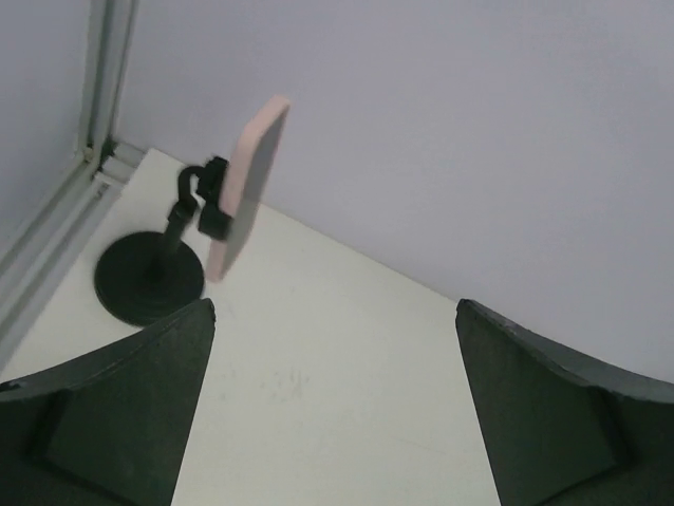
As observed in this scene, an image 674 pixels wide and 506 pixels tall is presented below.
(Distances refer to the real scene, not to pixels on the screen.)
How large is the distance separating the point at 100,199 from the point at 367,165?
0.325m

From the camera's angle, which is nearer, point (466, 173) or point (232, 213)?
point (232, 213)

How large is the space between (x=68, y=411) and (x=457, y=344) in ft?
2.145

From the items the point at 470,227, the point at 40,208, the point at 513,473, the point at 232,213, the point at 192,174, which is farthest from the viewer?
the point at 470,227

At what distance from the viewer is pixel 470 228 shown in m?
0.574

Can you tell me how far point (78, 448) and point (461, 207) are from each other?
528 mm

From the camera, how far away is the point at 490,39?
0.382 m

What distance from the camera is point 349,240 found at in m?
0.634

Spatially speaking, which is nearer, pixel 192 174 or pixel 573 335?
pixel 192 174

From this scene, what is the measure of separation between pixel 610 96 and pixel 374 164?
25.2 cm

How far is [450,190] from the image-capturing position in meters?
0.528

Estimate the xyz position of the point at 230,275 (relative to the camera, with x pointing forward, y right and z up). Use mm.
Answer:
(514, -131, -28)

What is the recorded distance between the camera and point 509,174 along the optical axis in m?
0.494

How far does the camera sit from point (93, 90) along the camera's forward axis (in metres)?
0.461

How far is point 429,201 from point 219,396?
0.348 metres

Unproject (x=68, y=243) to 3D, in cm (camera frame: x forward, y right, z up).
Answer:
(44.3, -28.9, 1.0)

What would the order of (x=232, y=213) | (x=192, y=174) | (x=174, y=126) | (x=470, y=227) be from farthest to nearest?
1. (x=470, y=227)
2. (x=174, y=126)
3. (x=192, y=174)
4. (x=232, y=213)

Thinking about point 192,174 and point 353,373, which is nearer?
point 192,174

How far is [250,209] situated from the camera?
1.102 feet

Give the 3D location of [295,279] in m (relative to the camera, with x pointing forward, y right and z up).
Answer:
(0.561, -0.056, -0.036)

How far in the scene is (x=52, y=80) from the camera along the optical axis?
0.375 metres

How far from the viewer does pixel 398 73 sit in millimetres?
421

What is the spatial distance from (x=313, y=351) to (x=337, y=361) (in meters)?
0.036
